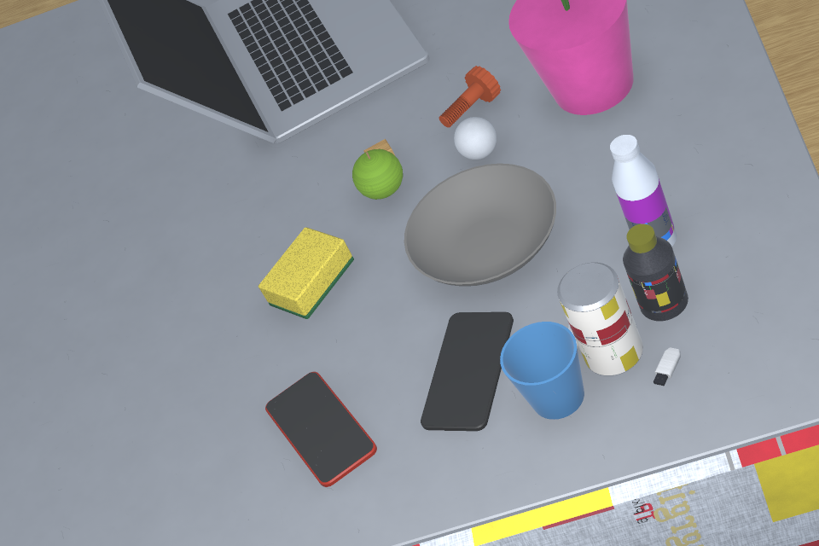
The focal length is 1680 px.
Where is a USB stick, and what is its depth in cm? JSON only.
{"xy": [666, 366], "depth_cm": 179.7}
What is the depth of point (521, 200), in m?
2.02
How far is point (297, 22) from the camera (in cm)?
239.7
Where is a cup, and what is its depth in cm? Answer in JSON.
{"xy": [543, 363], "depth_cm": 183.0}
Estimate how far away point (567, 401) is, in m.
1.78
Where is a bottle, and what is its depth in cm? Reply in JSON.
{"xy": [654, 275], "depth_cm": 179.1}
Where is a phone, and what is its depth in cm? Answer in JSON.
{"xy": [321, 429], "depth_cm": 189.9}
